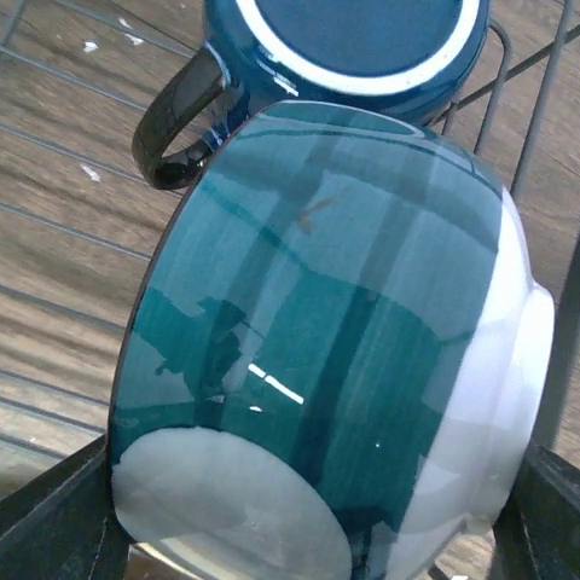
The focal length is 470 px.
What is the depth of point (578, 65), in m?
0.269
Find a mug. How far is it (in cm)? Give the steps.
Location: (395, 59)
Edge pixels: (158, 94), (453, 94)
Span in pixels = 453 − 158 = 295 px
True span ≈ 8.3 cm
Depth = focal length × true span / span in pixels = 470 × 8.3 / 295 = 13.2 cm
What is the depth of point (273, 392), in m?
0.064
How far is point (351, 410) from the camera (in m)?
0.063
